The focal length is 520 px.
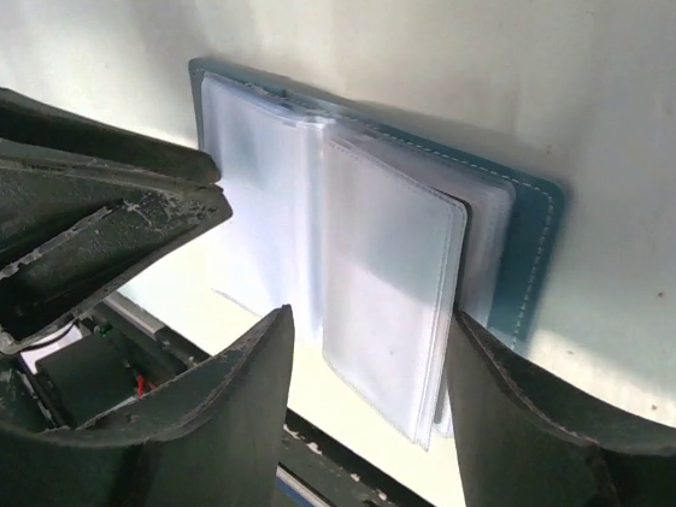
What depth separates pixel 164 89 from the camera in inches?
9.69

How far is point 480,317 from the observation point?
0.15 metres

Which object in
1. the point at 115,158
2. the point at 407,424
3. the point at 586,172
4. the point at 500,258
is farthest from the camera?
the point at 115,158

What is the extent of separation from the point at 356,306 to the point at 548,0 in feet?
0.35

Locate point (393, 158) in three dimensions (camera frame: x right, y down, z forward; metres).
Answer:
(0.016, -0.027, 0.146)

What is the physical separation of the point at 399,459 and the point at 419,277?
11.8 cm

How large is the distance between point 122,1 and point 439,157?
18.1 cm

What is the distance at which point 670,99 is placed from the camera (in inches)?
3.95

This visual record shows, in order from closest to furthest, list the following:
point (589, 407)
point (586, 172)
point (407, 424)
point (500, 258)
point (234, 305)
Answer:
point (589, 407) → point (586, 172) → point (500, 258) → point (407, 424) → point (234, 305)

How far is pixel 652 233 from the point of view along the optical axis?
113 millimetres

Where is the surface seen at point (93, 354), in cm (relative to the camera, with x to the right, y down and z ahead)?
(-19.2, 8.0, 42.1)

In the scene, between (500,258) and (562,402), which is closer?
(562,402)

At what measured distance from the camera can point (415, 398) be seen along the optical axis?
167mm

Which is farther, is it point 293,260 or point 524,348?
point 293,260

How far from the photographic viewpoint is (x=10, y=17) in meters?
0.35

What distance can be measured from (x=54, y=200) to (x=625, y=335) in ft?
0.56

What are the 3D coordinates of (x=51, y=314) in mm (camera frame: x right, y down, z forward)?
(-94, 20, 175)

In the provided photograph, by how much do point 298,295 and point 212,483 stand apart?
136 millimetres

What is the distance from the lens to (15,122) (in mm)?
187

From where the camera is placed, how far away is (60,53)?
1.041ft

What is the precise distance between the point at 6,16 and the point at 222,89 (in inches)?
9.83

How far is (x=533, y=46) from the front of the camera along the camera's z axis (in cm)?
11.7

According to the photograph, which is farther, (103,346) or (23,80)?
(103,346)
